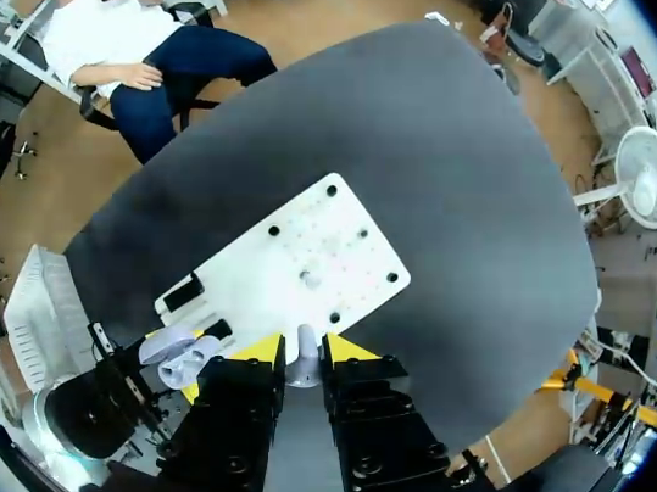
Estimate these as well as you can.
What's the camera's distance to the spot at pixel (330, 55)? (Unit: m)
The spot at pixel (330, 55) sits about 0.312 m away.
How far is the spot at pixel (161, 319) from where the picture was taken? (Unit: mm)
About 292 mm.
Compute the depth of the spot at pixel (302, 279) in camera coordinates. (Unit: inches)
10.8 in.
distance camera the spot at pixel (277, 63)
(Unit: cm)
About 107.9 cm from the camera.
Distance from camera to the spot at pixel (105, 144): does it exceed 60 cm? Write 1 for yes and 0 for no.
1
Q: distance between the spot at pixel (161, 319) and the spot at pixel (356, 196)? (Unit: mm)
They're about 308 mm apart.
